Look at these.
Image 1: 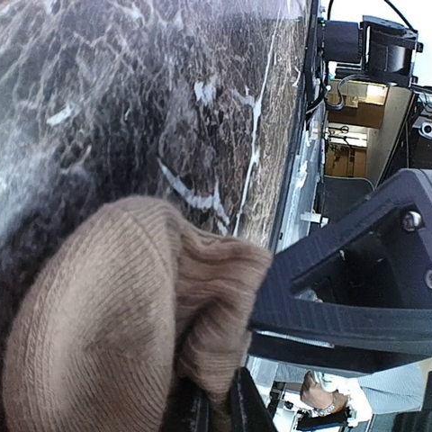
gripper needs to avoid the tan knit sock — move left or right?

right

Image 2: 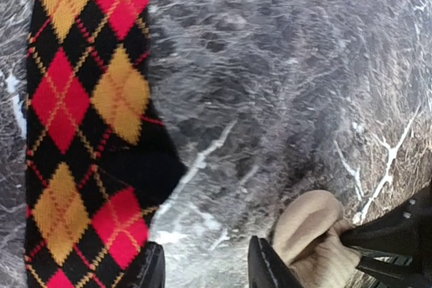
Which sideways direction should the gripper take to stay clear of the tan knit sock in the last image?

left

